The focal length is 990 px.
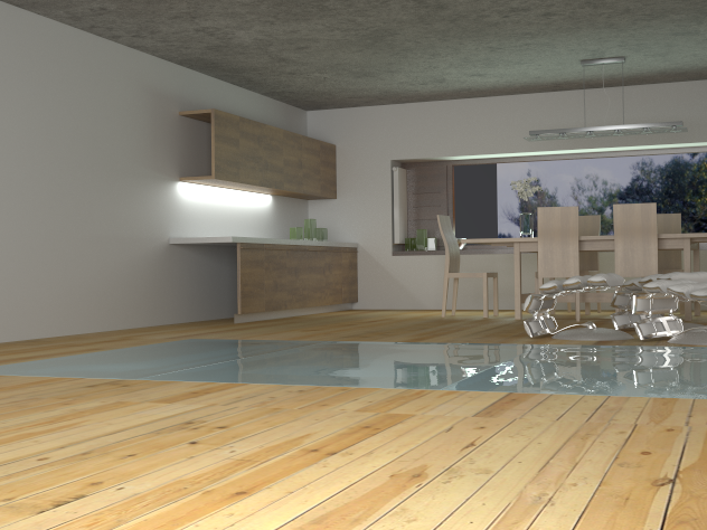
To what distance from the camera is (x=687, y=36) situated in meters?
8.56

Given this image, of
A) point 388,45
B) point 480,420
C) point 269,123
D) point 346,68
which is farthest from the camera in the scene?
point 269,123

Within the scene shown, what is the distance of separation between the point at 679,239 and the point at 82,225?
508 cm

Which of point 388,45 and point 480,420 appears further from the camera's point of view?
point 388,45

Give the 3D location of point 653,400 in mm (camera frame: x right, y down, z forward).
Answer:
(1086, 492, 3618)

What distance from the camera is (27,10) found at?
24.0 ft

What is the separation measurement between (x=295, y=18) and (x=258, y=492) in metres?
6.02

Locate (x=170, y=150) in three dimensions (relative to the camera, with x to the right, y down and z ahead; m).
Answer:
(-1.71, -1.07, 9.20)

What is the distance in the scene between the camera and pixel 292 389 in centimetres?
407

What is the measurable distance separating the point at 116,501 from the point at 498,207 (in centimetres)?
1003

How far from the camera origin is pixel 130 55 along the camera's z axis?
859 cm

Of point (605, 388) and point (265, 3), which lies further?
point (265, 3)

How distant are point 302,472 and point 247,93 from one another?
870 cm

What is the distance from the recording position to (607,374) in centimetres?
452

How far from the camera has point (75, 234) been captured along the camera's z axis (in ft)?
25.7

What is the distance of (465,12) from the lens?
7632 millimetres

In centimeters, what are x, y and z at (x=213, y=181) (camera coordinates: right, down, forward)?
(-135, -80, 949)

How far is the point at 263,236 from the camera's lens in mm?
11036

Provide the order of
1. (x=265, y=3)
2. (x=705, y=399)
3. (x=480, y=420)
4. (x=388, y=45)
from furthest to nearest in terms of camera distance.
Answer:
(x=388, y=45)
(x=265, y=3)
(x=705, y=399)
(x=480, y=420)

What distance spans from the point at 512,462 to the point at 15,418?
1758 mm

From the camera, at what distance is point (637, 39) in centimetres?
866

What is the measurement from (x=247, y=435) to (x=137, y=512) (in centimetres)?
94
